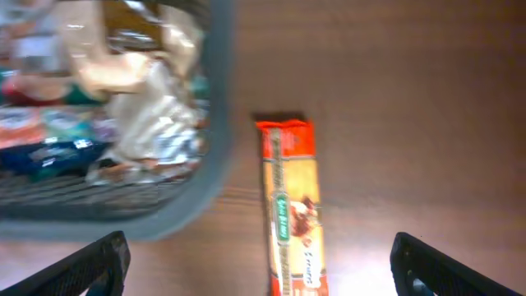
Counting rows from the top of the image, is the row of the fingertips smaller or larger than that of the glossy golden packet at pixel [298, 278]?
smaller
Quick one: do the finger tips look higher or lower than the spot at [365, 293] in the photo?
higher
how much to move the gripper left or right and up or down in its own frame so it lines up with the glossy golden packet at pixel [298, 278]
right 5.7 cm; down 27.9 cm
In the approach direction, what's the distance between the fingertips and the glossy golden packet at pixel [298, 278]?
21.5 cm
